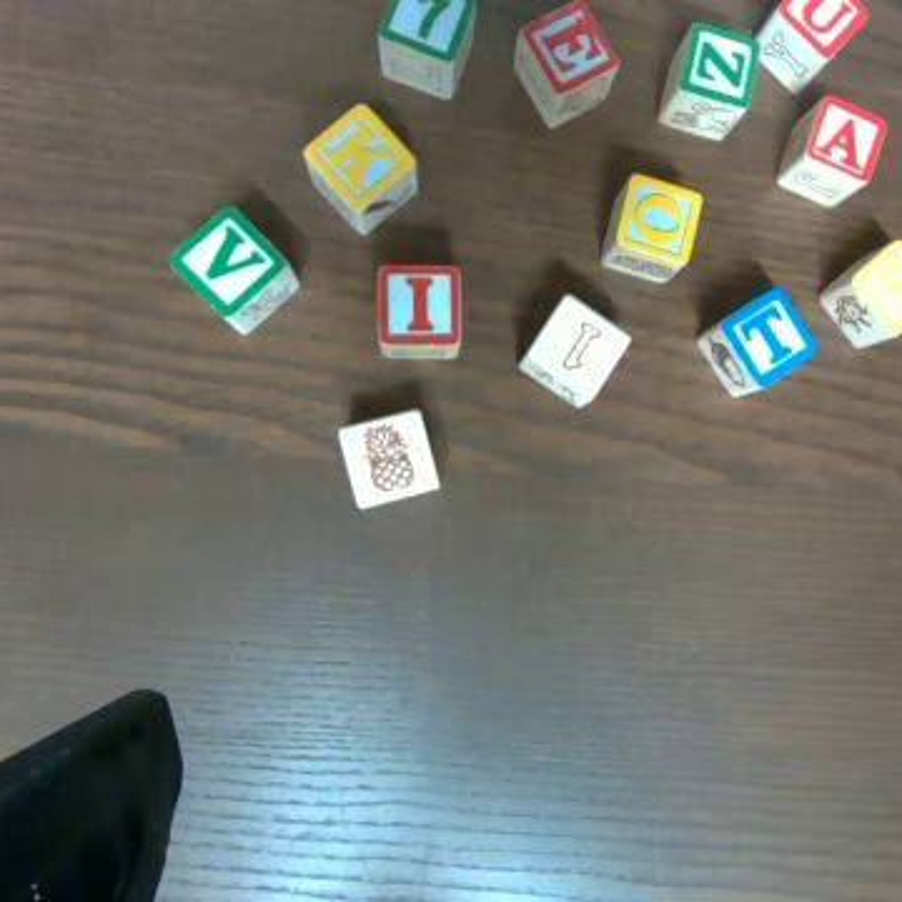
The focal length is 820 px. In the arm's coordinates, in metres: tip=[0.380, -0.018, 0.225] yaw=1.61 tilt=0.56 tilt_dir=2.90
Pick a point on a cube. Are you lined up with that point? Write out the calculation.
Cube: at (883, 291)
Spot straight below the gripper: (450, 582)
Gap right in the image ≈ 0.169 m
Gap up in the image ≈ 0.118 m
Image right, in the arm's axes = (cos(yaw), sin(yaw)) = (cos(1.61), sin(1.61)) = (-0.039, 0.999)
Image up, in the arm's axes = (-sin(yaw), cos(yaw)) = (-0.999, -0.039)
Move = gap right × image right + gap up × image up = 0.169 × (-0.039, 0.999) + 0.118 × (-0.999, -0.039) = (-0.124, 0.164) m
New position = tip + move = (0.380, -0.018) + (-0.124, 0.164) = (0.256, 0.146) m
Length of the move = √((-0.124)² + 0.164²) = 0.206 m
Lined up (within 0.02 m)? 0.206 ≥ 0.02, so no
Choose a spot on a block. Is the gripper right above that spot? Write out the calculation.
Block: at (359, 159)
Spot straight below the gripper: (450, 582)
Gap right in the image ≈ -0.039 m
Gap up in the image ≈ 0.156 m
Image right, in the arm's axes = (cos(yaw), sin(yaw)) = (cos(1.61), sin(1.61)) = (-0.039, 0.999)
Image up, in the arm's axes = (-sin(yaw), cos(yaw)) = (-0.999, -0.039)
Move = gap right × image right + gap up × image up = -0.039 × (-0.039, 0.999) + 0.156 × (-0.999, -0.039) = (-0.154, -0.045) m
New position = tip + move = (0.380, -0.018) + (-0.154, -0.045) = (0.226, -0.063) m
Length of the move = √((-0.154)² + (-0.045)²) = 0.160 m
Lined up (within 0.02 m)? 0.160 ≥ 0.02, so no
